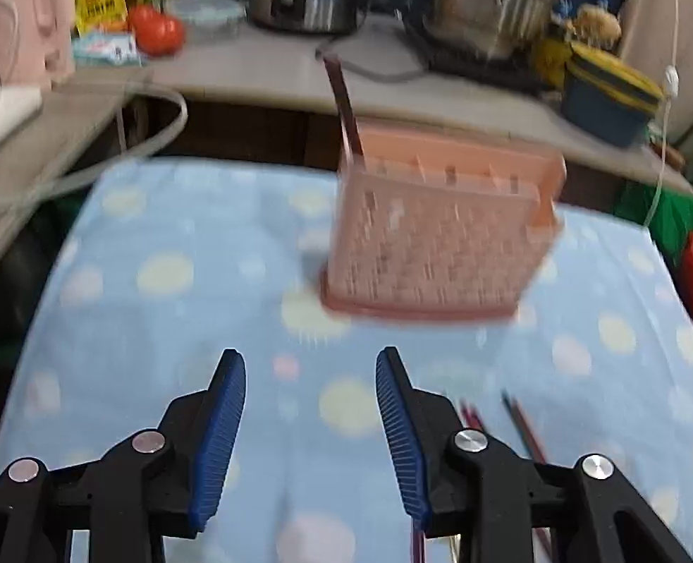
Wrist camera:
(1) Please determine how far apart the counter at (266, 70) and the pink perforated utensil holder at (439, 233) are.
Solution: 0.491 m.
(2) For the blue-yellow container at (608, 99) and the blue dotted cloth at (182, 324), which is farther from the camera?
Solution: The blue-yellow container.
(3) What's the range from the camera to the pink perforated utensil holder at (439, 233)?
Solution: 0.300 m.
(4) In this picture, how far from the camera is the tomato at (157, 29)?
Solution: 0.594 m.
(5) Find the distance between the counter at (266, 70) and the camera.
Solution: 0.634 m.
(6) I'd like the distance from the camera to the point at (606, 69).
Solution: 0.610 m.
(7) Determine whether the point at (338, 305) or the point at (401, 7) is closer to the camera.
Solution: The point at (338, 305).
